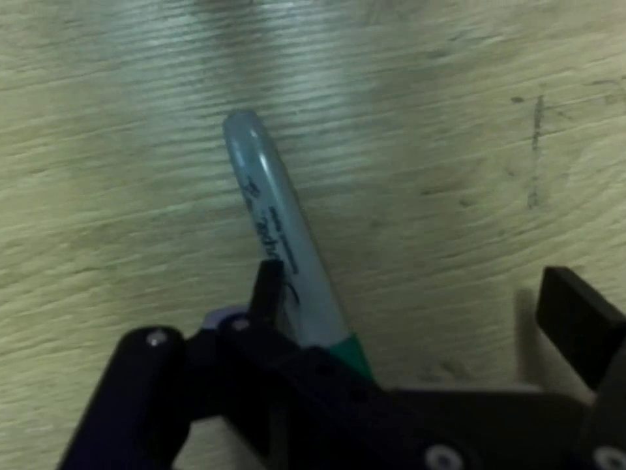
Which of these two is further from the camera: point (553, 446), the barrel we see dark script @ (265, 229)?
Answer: the barrel we see dark script @ (265, 229)
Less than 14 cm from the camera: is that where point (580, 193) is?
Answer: no
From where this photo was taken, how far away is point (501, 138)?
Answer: 18.2 cm
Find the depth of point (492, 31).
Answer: 18.5 cm
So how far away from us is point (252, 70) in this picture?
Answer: 18.2 cm
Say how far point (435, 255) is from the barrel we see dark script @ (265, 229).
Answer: 6.5 cm
